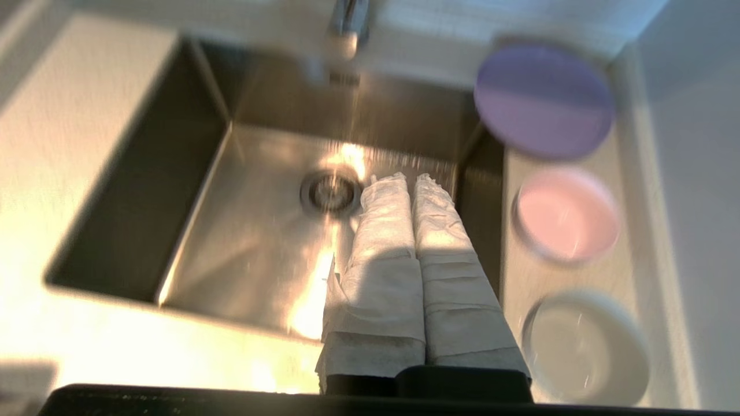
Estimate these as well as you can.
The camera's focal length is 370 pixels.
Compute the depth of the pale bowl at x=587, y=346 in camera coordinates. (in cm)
41.5 cm
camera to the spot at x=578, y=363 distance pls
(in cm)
40.7 cm
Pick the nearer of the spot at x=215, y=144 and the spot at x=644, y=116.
The spot at x=644, y=116
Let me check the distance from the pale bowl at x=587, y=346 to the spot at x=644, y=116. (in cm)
33.3 cm
